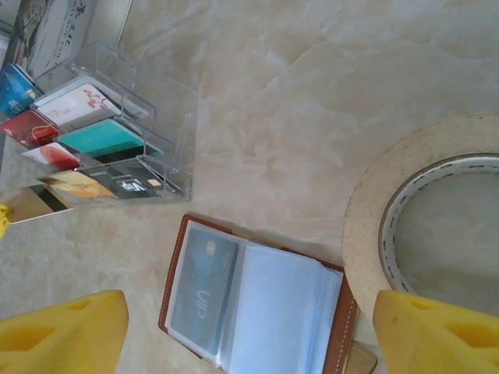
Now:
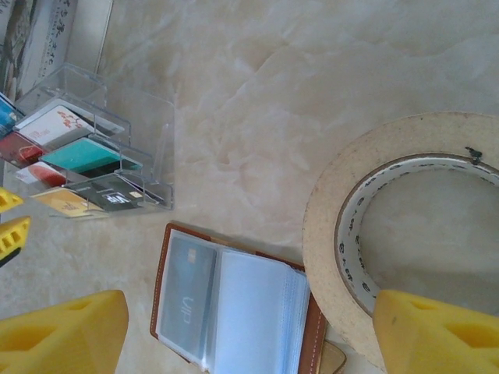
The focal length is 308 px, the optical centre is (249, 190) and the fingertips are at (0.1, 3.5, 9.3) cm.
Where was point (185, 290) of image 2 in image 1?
[201, 283]
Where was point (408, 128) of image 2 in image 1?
[465, 126]
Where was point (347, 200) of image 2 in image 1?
[394, 196]
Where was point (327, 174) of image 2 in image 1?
[374, 170]
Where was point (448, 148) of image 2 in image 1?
out of view
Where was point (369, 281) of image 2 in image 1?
[405, 282]
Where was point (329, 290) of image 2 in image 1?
[370, 287]
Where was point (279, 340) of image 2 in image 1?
[304, 338]
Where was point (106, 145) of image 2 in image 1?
[130, 129]
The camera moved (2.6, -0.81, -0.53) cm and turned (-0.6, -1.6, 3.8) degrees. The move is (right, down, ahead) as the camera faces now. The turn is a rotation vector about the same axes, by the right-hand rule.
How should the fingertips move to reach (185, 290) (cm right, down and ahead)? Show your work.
In image 1: (201, 283)
Lens distortion: small
Without the rotation = (201, 283) rotated by (0.6, 1.6, -3.8) degrees = (216, 282)
Parallax in x = 216 − 185 = 31 px
Pixels from centre = 216 − 249 = -33 px
Depth = (focal length × move right − pixels from centre × move ahead) / parallax = (308 × 2.6 − (-33) × (-0.53)) / 31 = (800.8 − 17.49) / 31 = 783.31 / 31 = 25.3 cm
Right of the camera = (x − centre x) × depth / focal length = (185 − 249) × 25.3 / 308 = -5.3 cm
Down from the camera = (y − centre y) × depth / focal length = (290 − 190) × 25.3 / 308 = 8.2 cm
From the fingertips = (right, down, depth) − fingertips = (-5.3, 8.2, 25.3) − (0.1, 3.5, 9.3) = (-5.4, 4.7, 16.0) cm
If I closed now, would that point be between the fingertips? no
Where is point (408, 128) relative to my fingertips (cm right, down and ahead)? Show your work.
In image 1: (465, 126)
Lens distortion: small
Without the rotation = (465, 126) rotated by (0.6, 1.6, -3.8) degrees = (474, 106)
Parallax in x = 474 − 408 = 66 px
Pixels from centre = 474 − 249 = 225 px
Depth = (focal length × move right − pixels from centre × move ahead) / parallax = (308 × 2.6 − 225 × (-0.53)) / 66 = (800.8 − (-119.25)) / 66 = 920.05 / 66 = 13.9 cm
Right of the camera = (x − centre x) × depth / focal length = (408 − 249) × 13.9 / 308 = 7.2 cm
Down from the camera = (y − centre y) × depth / focal length = (128 − 190) × 13.9 / 308 = -2.8 cm
From the fingertips = (right, down, depth) − fingertips = (7.2, -2.8, 13.9) − (0.1, 3.5, 9.3) = (7.1, -6.3, 4.6) cm
If I closed now, would that point be between the fingertips? no
